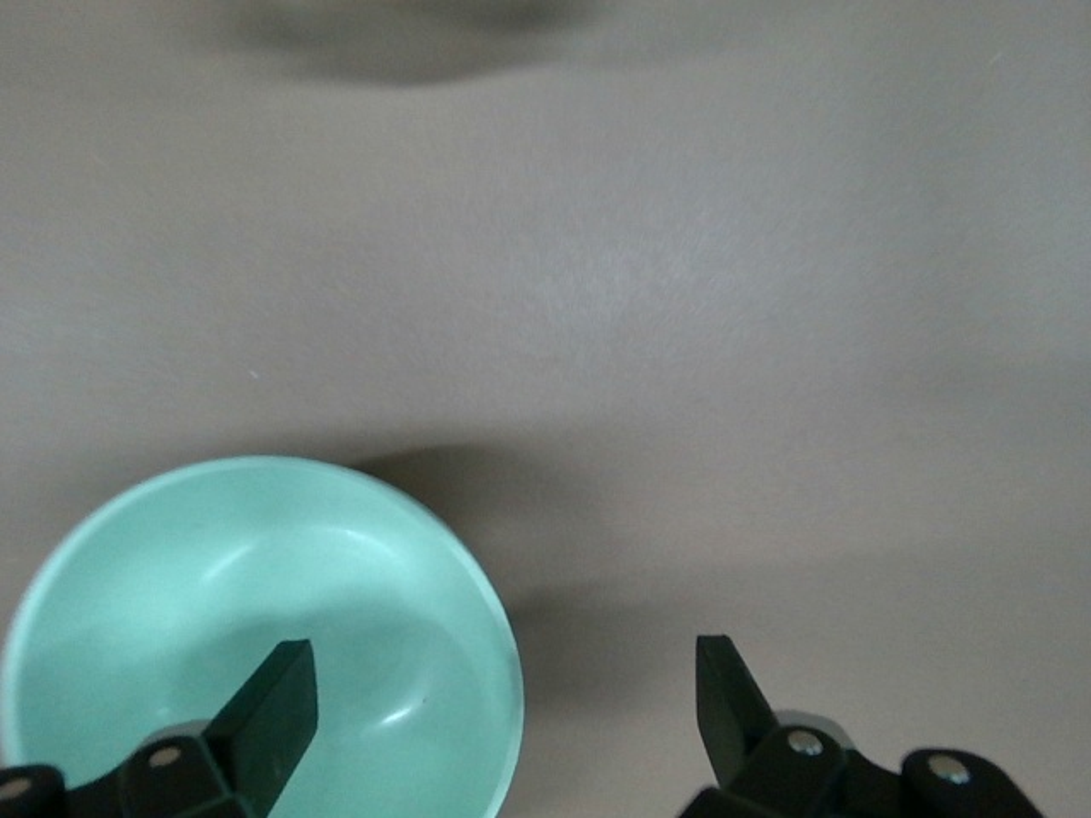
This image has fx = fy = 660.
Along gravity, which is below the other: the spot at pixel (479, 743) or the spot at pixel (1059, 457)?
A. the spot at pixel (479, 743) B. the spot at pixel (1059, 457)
B
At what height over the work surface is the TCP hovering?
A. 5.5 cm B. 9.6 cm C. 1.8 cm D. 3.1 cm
A
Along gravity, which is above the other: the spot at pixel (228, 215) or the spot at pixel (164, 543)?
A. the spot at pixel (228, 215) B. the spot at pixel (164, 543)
B
